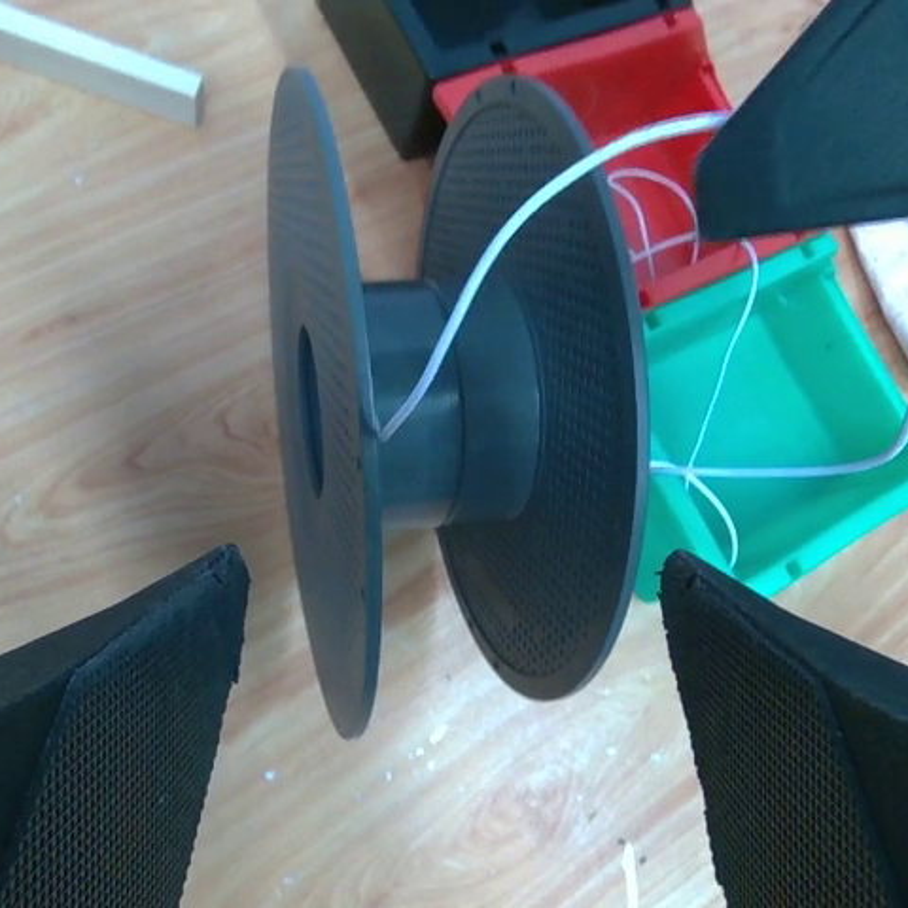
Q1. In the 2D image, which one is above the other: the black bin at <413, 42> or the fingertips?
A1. the black bin at <413, 42>

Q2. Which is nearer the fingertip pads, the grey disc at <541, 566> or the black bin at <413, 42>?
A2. grey disc

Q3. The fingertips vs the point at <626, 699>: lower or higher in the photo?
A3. higher

